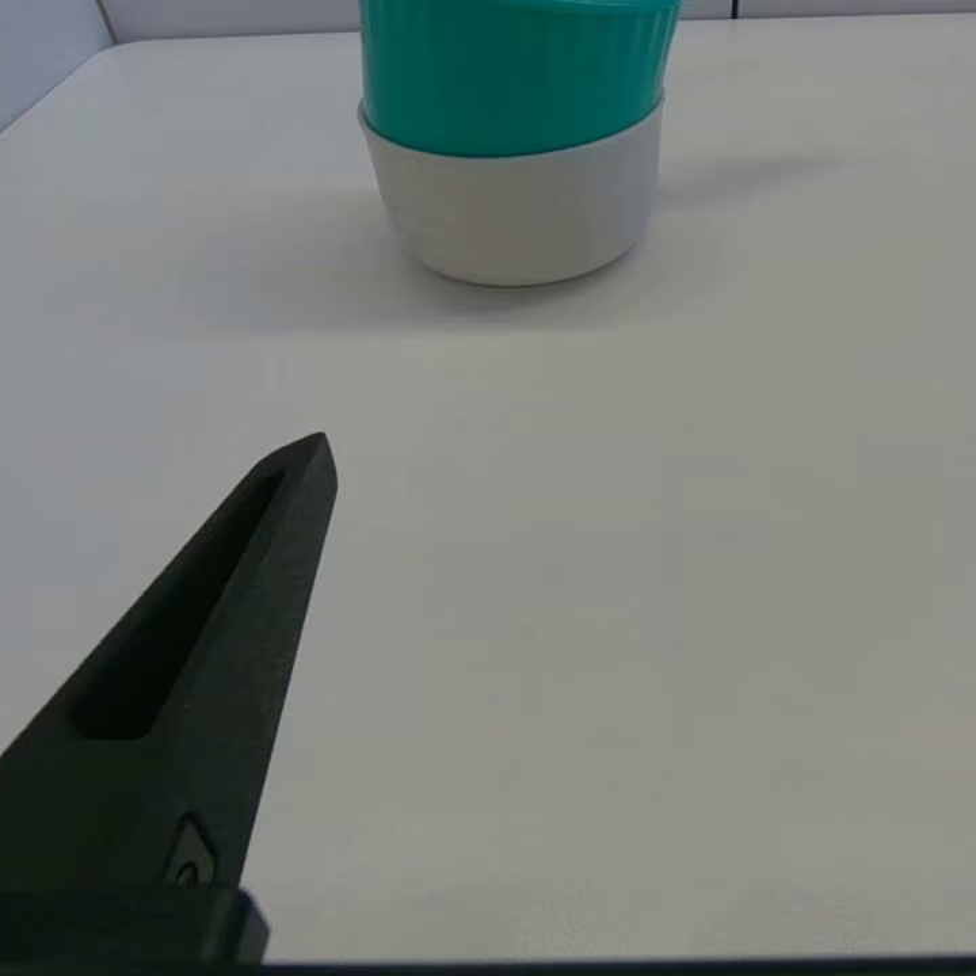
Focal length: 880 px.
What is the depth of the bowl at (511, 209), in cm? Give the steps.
True size ≈ 10.5 cm
Opposite edges: (380, 194), (653, 192)
Size in pixels = √((653 − 380)² + (194 − 192)²) = 273 px
Distance from the camera = focal length × true size / size in pixels = 880 × 10.5 / 273 = 33.8 cm
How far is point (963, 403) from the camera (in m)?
0.283
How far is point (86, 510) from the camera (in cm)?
26.6
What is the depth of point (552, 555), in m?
0.245
